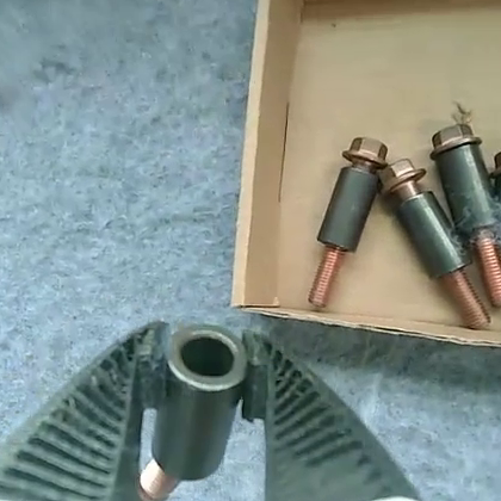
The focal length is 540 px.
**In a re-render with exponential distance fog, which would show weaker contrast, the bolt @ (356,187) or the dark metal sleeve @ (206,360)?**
the bolt

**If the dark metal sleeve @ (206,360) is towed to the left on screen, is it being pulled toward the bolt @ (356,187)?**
no

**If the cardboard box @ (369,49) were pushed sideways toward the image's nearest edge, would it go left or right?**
right

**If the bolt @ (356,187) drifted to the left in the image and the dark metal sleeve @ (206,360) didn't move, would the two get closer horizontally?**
yes

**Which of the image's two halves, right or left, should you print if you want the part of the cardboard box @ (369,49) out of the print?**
left

